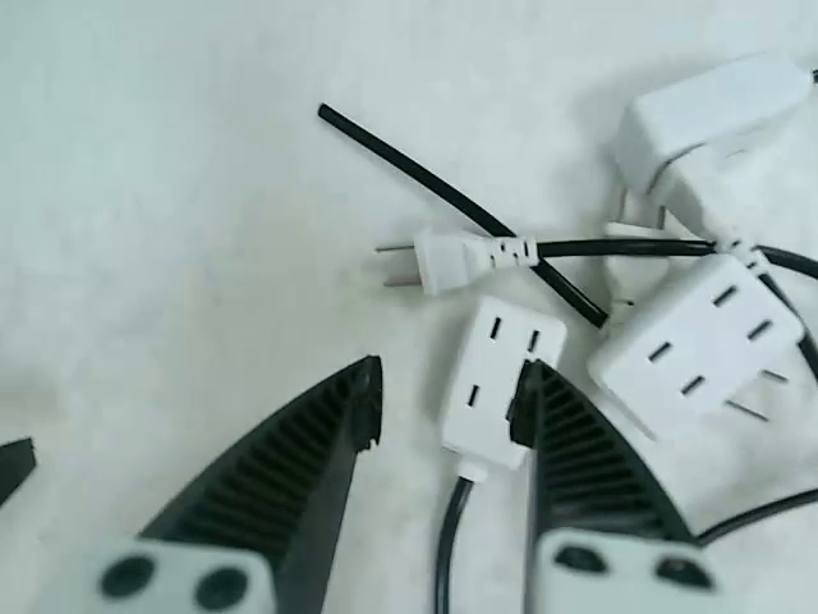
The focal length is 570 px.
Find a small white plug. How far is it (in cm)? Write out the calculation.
Pixel: (453, 259)
Edge pixels: (451, 233), (467, 285)
Apparent size = √((467 − 451)² + (285 − 233)²) = 54 px
Actual size ≈ 1.8 cm
Distance from the camera = focal length × actual size ÷ apparent size = 570 × 1.8 ÷ 54 = 19.0 cm
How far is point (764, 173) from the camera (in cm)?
18.8
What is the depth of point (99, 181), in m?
0.230
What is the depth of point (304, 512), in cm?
8.8
